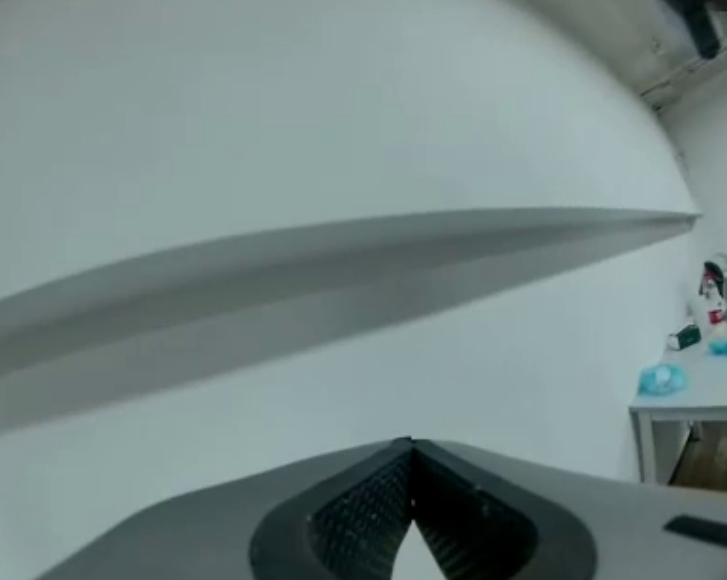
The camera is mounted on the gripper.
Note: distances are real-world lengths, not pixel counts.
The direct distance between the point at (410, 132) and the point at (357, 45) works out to 222 mm.
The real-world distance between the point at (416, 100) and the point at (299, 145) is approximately 248 mm.
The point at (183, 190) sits 287 mm from the camera.
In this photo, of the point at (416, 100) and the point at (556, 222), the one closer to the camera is the point at (416, 100).
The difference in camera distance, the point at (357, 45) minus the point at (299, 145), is 92 mm.
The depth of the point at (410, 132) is 415 mm.
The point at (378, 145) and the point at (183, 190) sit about 260 mm from each other.
